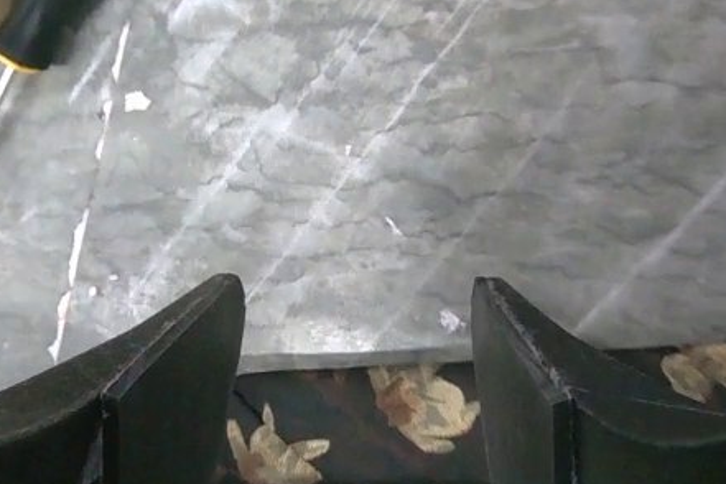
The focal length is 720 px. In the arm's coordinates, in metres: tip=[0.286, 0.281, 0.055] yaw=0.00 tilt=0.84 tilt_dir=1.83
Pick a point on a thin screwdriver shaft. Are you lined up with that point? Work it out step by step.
Thin screwdriver shaft: pixel (9, 73)
Going straight down, the gripper lands at: (411, 259)
Gap right in the picture: about -0.125 m
Gap up in the picture: about 0.054 m
Picture right, in the arm's axes = (cos(yaw), sin(yaw)) = (cos(0.00), sin(0.00)) = (1.000, 0.000)
Picture up, in the arm's axes = (-sin(yaw), cos(yaw)) = (0.000, 1.000)
Move = gap right * picture right + gap up * picture up = -0.125 * (1.000, 0.000) + 0.054 * (0.000, 1.000) = (-0.125, 0.054) m
Target = tip + move = (0.286, 0.281) + (-0.125, 0.054) = (0.161, 0.335) m
Distance to move = sqrt((-0.125)^2 + 0.054^2) = 0.136 m
Lined up (within 0.02 m)? 0.136 >= 0.02, so no
